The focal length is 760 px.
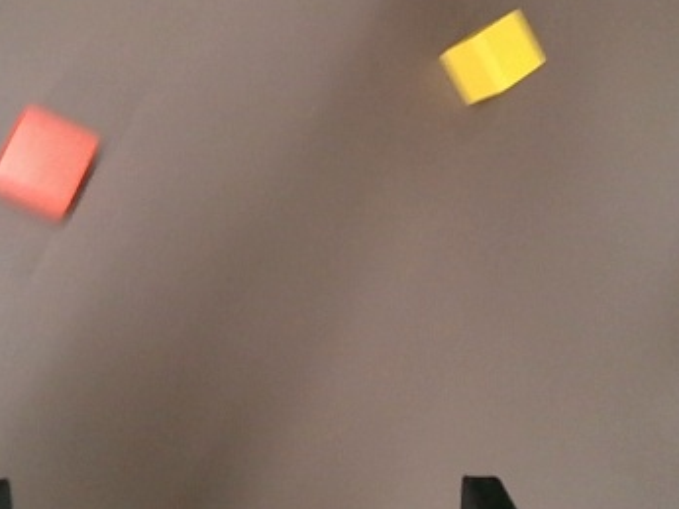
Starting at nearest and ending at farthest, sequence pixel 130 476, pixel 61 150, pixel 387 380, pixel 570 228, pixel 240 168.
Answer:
pixel 61 150 < pixel 130 476 < pixel 240 168 < pixel 387 380 < pixel 570 228

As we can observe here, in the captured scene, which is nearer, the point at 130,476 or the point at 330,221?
the point at 130,476

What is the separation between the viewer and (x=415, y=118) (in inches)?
24.36

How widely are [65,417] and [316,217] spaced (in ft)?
0.748

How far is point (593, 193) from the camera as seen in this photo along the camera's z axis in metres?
0.691

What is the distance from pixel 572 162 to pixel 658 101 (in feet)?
0.401

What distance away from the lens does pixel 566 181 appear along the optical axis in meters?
0.679

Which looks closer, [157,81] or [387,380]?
[157,81]

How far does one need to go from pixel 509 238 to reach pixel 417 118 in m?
0.129

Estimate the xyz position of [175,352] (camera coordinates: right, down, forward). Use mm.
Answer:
(-115, 68, 531)

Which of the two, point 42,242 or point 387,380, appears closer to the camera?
point 42,242

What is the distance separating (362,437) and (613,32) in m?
0.433

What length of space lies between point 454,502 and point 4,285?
37.8 cm

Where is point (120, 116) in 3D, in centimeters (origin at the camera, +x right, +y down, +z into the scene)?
(-15.4, -9.6, 52.0)

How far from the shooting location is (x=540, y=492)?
0.653 m

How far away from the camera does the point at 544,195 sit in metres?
0.670

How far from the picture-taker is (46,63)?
49.9cm

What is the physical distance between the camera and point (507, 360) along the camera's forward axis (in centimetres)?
64.5

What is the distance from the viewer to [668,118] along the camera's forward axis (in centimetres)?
73.2

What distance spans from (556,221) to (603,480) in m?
0.226

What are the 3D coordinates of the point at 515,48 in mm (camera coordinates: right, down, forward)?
(140, -166, 611)

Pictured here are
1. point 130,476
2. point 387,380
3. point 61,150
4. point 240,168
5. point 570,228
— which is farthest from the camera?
point 570,228

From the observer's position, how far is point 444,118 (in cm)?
63.0
